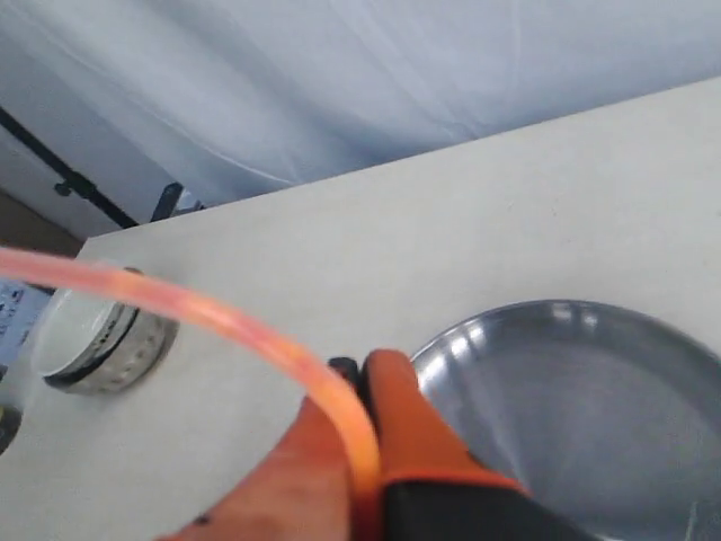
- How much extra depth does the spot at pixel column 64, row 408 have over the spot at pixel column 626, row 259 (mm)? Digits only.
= 232
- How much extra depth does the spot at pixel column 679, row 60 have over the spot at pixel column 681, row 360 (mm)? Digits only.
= 141
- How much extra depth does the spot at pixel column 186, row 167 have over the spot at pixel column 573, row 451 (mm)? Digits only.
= 425
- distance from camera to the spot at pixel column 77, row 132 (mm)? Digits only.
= 968
